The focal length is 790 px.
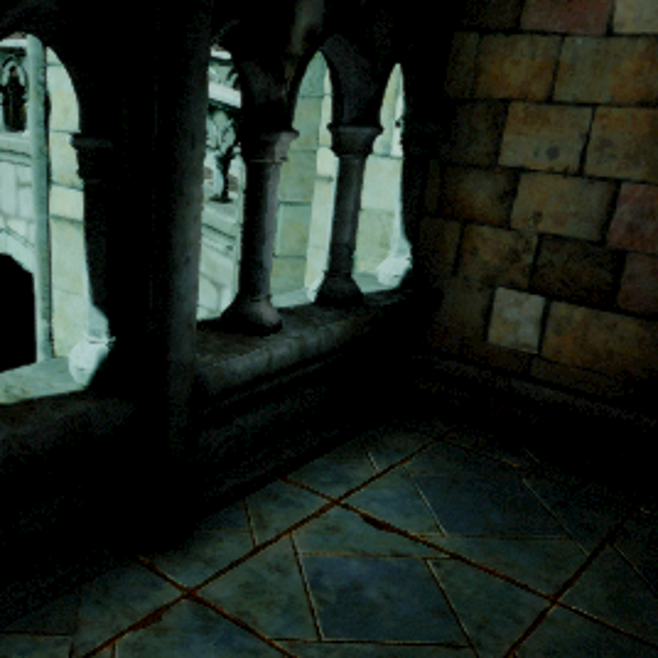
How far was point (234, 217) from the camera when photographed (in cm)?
813

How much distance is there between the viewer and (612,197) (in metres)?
5.98

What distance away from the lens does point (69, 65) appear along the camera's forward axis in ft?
11.5

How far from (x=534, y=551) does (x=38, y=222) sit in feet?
11.2

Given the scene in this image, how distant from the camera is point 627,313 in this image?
6.08 m

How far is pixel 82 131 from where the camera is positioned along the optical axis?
3.70m

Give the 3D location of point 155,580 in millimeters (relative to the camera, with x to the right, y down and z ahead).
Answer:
(-928, 1345, 4019)

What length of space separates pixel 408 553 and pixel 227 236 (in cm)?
448

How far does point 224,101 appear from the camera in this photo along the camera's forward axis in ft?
26.5

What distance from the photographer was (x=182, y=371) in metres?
4.11

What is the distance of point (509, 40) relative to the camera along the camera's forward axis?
242 inches

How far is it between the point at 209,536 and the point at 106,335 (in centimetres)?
137

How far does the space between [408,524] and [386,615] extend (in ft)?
3.09

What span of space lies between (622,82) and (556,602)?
3.46 meters

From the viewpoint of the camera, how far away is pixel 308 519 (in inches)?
190

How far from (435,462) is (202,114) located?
3.13 metres

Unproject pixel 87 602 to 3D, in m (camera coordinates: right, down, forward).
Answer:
(-1.23, 1.39, 3.76)

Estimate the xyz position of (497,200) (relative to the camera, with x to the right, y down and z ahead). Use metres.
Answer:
(1.20, -0.96, 6.42)
